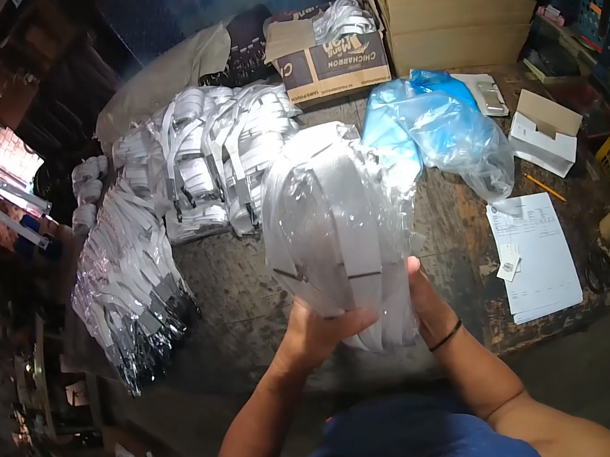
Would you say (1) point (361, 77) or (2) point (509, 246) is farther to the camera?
(1) point (361, 77)

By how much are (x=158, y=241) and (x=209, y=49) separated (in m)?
0.918

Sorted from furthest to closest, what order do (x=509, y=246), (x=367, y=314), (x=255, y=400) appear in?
(x=509, y=246) > (x=255, y=400) > (x=367, y=314)

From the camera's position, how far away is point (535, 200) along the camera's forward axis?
57.2 cm

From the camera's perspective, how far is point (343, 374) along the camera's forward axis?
1.952 feet

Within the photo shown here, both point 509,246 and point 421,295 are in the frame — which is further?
point 509,246

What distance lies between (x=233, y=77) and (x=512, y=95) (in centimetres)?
117.5

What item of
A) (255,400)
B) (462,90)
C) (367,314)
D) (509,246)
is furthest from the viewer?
(462,90)

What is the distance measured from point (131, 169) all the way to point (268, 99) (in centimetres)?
64.0

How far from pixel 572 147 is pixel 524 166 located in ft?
0.580

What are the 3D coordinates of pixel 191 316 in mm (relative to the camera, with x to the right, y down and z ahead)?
(-354, 261, 777)

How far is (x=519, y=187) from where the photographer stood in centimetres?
61.1

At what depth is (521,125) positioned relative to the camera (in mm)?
579

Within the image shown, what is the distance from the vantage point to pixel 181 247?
907 millimetres

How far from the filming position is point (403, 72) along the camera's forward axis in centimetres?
86.5

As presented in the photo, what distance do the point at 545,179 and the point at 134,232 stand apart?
4.507 feet

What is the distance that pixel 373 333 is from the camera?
27.9cm

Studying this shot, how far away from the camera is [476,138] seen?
56.9cm

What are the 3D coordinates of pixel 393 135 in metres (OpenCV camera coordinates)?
(0.253, -0.274, 0.754)

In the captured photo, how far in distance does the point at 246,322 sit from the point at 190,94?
2.396ft

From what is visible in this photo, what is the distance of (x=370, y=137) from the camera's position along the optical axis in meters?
0.781

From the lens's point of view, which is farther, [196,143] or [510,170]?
[196,143]

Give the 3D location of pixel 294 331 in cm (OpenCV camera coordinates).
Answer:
(-1.3, 11.0, 28.8)
